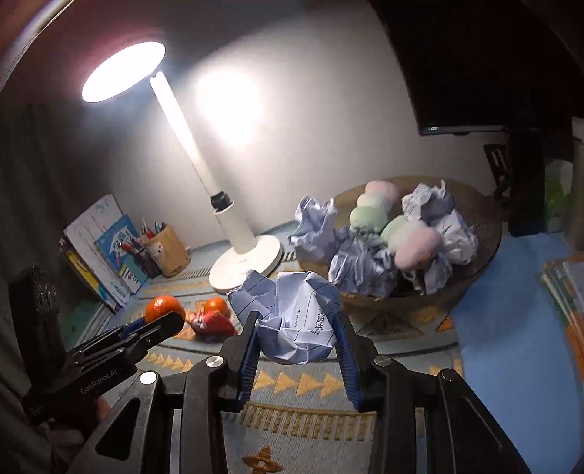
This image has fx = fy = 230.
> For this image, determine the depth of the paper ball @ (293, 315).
106 millimetres.
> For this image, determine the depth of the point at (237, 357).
78 millimetres.
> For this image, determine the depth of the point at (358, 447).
127 millimetres.
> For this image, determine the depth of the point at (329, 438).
144 millimetres.
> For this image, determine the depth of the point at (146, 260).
594 millimetres.
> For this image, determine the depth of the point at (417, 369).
170 millimetres.
